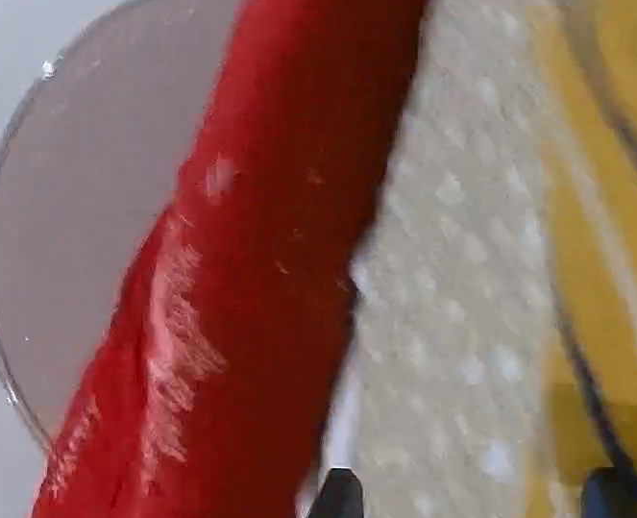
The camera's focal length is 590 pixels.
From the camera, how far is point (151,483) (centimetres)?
47.0

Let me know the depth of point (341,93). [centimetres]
43.0

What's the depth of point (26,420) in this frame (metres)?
1.125

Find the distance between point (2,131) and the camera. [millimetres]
1280

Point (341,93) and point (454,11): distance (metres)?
0.121

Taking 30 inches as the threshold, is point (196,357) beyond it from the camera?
No.

